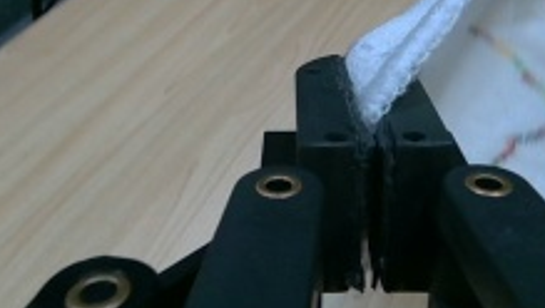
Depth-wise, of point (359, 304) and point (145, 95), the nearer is point (359, 304).
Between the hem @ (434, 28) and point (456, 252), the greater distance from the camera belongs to the hem @ (434, 28).
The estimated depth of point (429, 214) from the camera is 8.3 cm.
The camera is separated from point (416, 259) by 8.7 cm.
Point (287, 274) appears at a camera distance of 6.0 cm.
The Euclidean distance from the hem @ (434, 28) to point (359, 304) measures 19.1 cm.
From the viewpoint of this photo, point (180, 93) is 39.0 cm away.
